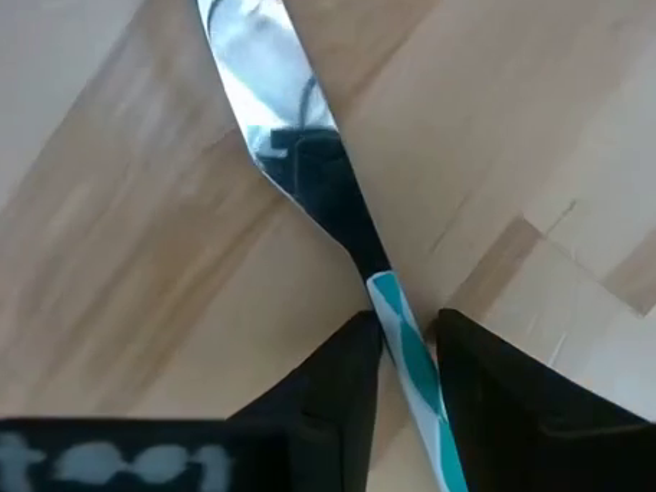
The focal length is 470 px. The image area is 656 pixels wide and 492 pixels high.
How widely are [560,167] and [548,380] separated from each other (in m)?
0.053

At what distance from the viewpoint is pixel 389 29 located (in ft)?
0.313

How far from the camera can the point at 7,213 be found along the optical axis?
4.10 inches

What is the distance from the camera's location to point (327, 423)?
0.059m

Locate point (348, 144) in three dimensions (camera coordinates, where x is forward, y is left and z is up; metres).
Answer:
(0.100, -0.005, 0.022)

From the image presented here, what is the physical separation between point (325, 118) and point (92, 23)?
5.0 centimetres

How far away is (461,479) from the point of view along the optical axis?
112 mm

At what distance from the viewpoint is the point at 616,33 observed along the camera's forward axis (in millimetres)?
94

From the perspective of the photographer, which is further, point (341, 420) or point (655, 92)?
point (655, 92)

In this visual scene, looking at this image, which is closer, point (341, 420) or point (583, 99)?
point (341, 420)

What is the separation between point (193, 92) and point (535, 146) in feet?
0.242

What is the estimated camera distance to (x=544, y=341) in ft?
0.352

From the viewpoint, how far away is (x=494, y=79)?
97 mm

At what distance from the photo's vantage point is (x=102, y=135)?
0.101m

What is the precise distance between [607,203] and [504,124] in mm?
31

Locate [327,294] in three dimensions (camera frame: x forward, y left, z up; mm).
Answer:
(106, 0, -11)

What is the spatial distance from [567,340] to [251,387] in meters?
0.076

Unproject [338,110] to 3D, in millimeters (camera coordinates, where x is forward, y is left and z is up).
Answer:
(99, -2, 29)

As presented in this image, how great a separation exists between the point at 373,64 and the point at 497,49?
26 mm

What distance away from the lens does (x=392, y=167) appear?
0.330ft

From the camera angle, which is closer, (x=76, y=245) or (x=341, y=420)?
(x=341, y=420)
